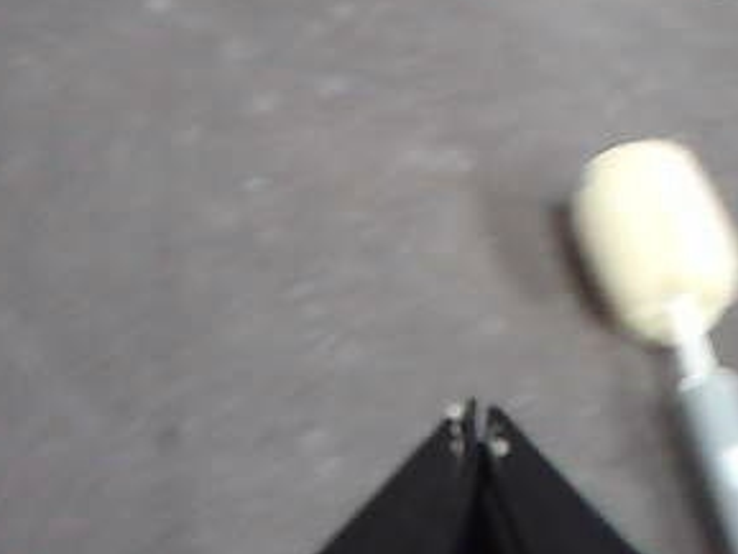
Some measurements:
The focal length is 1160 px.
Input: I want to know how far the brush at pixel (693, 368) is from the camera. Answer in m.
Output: Somewhere near 0.397 meters.
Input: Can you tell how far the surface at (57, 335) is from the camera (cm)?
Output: Around 33.2 centimeters.
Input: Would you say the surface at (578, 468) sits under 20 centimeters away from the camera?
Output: no
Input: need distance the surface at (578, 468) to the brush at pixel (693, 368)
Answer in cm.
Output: Around 6.6 centimeters, point to point.
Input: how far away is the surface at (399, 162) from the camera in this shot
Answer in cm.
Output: I'd estimate 47.6 centimeters.
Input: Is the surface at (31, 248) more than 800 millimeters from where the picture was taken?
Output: no
